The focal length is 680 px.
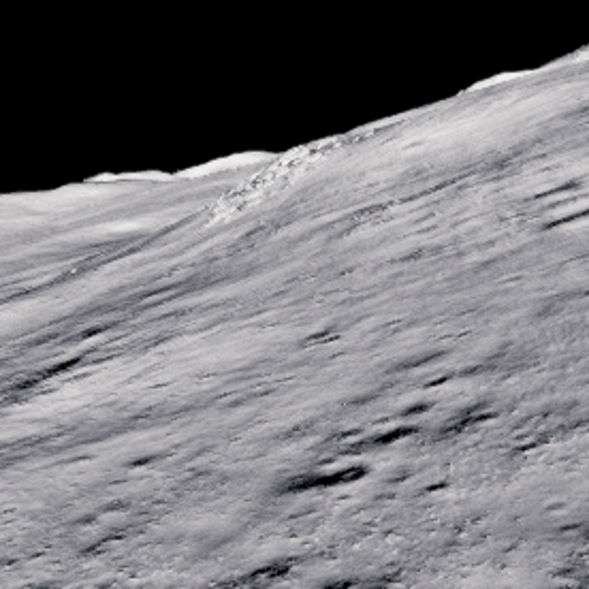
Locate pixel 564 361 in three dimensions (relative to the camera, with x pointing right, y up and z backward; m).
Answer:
(4.07, -1.03, -12.10)

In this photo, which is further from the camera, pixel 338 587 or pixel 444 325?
pixel 444 325

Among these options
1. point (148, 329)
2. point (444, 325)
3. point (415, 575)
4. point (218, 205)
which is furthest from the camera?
point (218, 205)

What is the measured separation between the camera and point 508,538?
8.44 meters

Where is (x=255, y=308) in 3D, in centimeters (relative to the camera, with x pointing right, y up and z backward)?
(-132, -42, -2080)

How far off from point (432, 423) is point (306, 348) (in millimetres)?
5220

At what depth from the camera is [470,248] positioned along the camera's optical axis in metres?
19.3

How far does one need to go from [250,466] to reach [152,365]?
25.5ft

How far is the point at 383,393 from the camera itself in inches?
510

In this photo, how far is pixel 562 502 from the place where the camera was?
884 cm

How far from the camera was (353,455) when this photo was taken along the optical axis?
36.7 feet

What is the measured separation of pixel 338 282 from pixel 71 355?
377 inches

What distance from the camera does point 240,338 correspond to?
18629 millimetres

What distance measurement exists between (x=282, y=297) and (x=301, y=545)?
12034mm

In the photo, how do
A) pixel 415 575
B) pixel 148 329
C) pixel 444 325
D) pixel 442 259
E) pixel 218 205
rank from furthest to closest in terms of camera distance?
pixel 218 205 → pixel 148 329 → pixel 442 259 → pixel 444 325 → pixel 415 575

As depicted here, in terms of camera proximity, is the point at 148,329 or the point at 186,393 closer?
the point at 186,393

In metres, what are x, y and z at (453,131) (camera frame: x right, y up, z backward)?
(7.46, 8.14, -36.15)

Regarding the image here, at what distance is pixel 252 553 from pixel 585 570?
3819 millimetres

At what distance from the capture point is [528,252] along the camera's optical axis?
17.5 metres

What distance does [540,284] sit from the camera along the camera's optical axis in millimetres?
15442

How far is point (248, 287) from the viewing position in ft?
77.3

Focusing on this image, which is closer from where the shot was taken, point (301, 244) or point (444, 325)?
point (444, 325)

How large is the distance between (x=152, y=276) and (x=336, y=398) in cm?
2036
